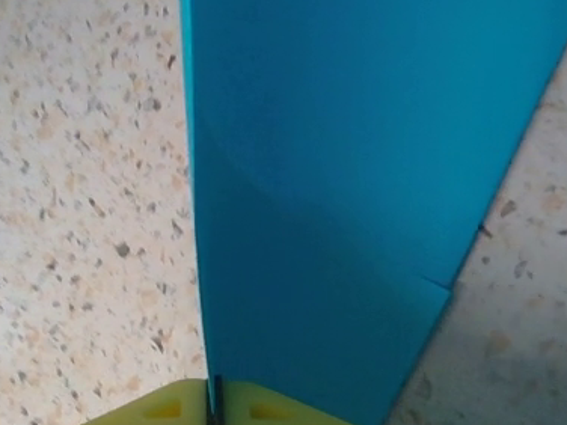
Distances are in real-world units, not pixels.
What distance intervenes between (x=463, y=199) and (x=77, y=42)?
0.377ft

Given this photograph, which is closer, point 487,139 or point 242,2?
point 487,139

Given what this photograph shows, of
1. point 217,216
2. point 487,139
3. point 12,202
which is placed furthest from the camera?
point 12,202

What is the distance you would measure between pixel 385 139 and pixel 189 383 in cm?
5.9

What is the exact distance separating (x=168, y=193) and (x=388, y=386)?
2.52 inches

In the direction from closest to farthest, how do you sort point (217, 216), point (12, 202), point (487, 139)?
1. point (487, 139)
2. point (217, 216)
3. point (12, 202)

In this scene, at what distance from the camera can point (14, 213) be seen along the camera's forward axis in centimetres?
15.6

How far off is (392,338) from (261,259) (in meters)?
0.03

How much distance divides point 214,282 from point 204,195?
0.79 inches

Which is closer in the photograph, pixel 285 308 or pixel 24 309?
pixel 285 308

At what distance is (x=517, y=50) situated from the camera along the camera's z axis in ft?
0.36

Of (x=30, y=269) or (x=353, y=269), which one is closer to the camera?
(x=353, y=269)

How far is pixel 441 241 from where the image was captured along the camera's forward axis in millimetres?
107

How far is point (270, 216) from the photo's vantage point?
123mm

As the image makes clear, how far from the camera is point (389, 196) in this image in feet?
0.37

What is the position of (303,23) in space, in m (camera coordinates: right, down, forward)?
(0.004, -0.042, 0.131)

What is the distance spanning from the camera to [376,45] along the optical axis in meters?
0.12

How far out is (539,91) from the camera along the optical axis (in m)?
0.11

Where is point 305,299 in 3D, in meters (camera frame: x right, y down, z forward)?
(0.004, 0.016, 0.115)

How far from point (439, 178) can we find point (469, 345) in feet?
0.10

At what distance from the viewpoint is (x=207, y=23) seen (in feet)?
0.47

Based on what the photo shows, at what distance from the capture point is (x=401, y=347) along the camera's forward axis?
10.6 centimetres

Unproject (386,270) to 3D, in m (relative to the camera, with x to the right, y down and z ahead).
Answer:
(0.018, 0.010, 0.110)
